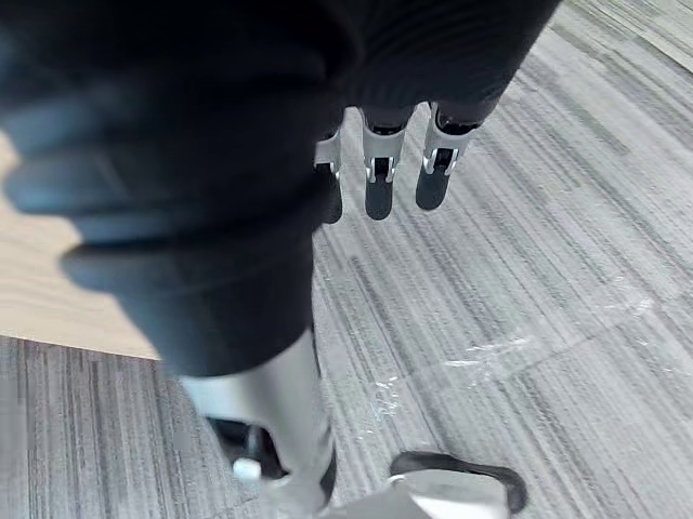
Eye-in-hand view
The surface at x=264, y=156 is at a depth of 48 mm.
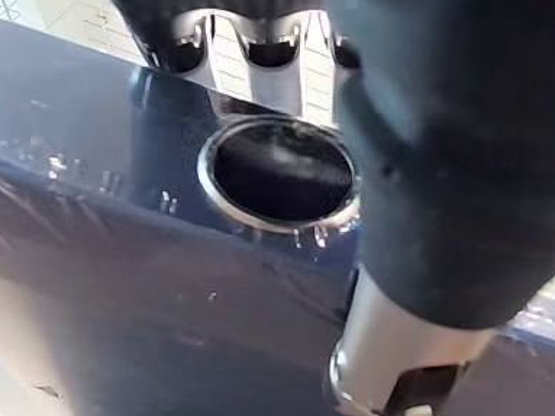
The surface at x=28, y=223 is at a depth of 111 mm.
